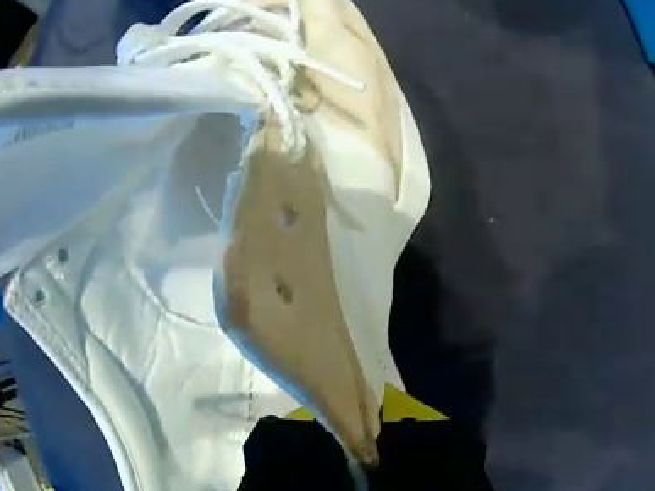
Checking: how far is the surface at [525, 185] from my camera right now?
The distance between the lens and the surface at [525, 185] is 196 mm.
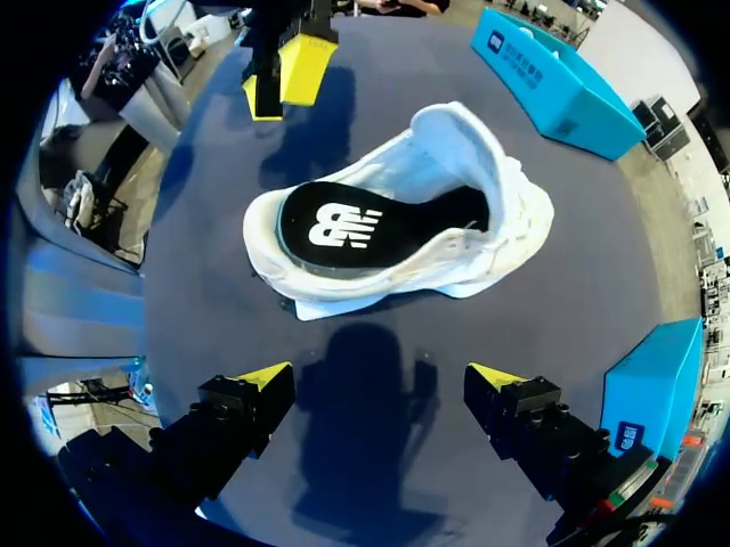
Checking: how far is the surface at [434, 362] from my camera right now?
The distance between the lens and the surface at [434, 362] is 217 mm.
